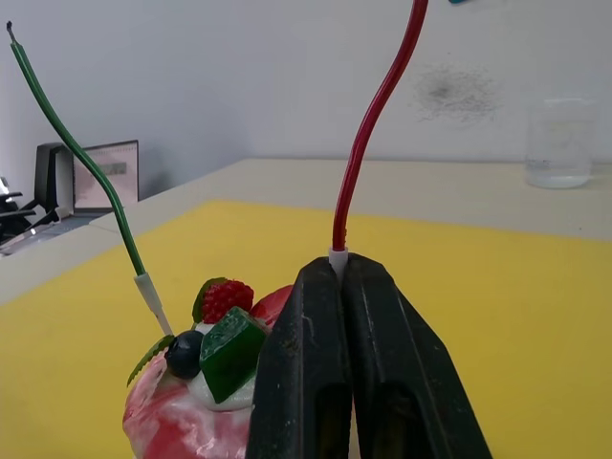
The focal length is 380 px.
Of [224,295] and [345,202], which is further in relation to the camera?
[224,295]

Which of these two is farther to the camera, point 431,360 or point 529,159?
point 529,159

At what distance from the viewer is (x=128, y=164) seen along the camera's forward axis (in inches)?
40.79

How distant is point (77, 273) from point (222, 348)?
37.4 centimetres

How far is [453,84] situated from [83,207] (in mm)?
1128

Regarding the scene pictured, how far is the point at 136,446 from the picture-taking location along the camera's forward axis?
0.112 m

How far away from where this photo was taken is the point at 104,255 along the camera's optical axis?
0.437 m

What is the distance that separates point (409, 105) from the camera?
613mm

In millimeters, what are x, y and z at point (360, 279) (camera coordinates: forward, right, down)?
(80, 11, 11)

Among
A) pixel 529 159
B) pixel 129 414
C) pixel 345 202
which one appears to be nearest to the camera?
pixel 345 202

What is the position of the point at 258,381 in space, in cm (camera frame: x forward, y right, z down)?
(6.2, -0.8, 2.5)

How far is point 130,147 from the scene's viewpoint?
102.9 cm

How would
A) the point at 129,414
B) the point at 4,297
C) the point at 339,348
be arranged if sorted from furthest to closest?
1. the point at 4,297
2. the point at 129,414
3. the point at 339,348

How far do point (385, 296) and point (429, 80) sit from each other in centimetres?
59.1

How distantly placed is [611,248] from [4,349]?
483 millimetres

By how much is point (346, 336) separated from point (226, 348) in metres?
0.048

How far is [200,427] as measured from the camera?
4.20 inches

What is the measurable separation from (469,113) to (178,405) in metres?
0.581

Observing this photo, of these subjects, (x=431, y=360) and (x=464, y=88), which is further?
(x=464, y=88)

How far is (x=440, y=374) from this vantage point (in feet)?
0.200

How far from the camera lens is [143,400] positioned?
0.388 ft

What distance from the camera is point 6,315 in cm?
33.9

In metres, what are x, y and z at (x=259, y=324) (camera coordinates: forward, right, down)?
(0.117, -0.015, 0.031)
